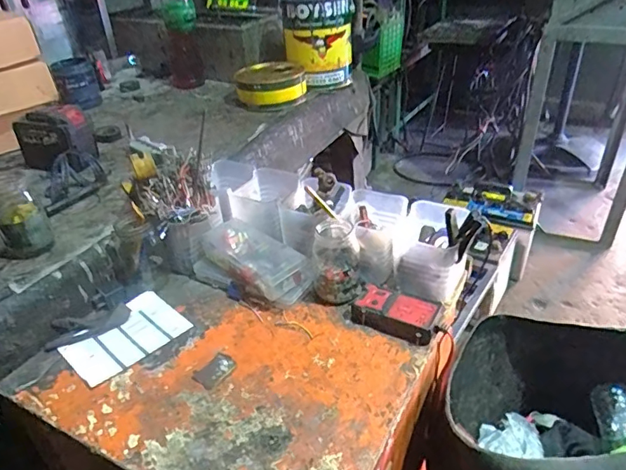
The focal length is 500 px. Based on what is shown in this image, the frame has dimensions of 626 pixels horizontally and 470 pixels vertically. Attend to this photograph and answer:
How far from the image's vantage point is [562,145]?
2.001 m

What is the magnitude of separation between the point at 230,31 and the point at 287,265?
780 mm

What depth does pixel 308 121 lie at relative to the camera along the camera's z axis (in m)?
1.118

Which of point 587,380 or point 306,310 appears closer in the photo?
point 306,310

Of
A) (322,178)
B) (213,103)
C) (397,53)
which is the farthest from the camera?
(397,53)

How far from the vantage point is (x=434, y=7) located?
91.61 inches

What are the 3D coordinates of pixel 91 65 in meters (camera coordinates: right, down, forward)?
(-0.547, -0.420, 1.225)

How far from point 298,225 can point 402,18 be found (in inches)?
55.09

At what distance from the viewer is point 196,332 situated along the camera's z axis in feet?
2.114

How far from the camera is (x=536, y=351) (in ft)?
2.623

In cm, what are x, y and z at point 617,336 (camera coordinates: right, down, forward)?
(45.0, 15.1, 73.3)

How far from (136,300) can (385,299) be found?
13.47 inches

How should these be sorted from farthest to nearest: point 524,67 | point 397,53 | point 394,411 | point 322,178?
point 397,53
point 524,67
point 322,178
point 394,411

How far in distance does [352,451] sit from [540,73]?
1.240 meters

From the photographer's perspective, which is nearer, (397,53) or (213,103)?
(213,103)

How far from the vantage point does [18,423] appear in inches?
24.41

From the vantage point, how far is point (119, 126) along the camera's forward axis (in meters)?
1.031

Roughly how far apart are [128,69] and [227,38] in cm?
31.5

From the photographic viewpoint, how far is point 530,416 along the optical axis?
84.3 cm

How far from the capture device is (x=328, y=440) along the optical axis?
50.5 cm

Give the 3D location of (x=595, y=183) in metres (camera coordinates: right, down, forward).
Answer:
(1.056, -0.194, 1.855)

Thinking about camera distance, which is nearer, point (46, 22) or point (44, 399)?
point (44, 399)

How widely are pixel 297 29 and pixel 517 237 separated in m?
0.761
